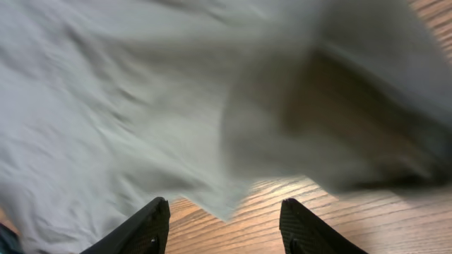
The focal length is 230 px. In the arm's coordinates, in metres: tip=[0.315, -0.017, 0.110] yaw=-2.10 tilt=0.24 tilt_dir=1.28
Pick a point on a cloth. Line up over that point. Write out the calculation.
Cloth: pixel (150, 84)
Going straight down, the gripper lands at: (257, 104)
Offset right in the picture ≈ -0.102 m
Offset up in the picture ≈ 0.010 m
Picture right, in the arm's axes = (cos(yaw), sin(yaw)) = (cos(-2.10), sin(-2.10)) = (-0.505, -0.863)
Picture up, in the arm's axes = (-sin(yaw), cos(yaw)) = (0.863, -0.505)
Move = offset right × picture right + offset up × picture up = -0.102 × (-0.505, -0.863) + 0.010 × (0.863, -0.505) = (0.060, 0.083) m
New position = tip + move = (0.315, -0.017) + (0.060, 0.083) = (0.375, 0.066) m
Length of the move = √(0.060² + 0.083²) = 0.102 m
Lined up before the move (within 0.02 m)? 0.102 ≥ 0.02, so no
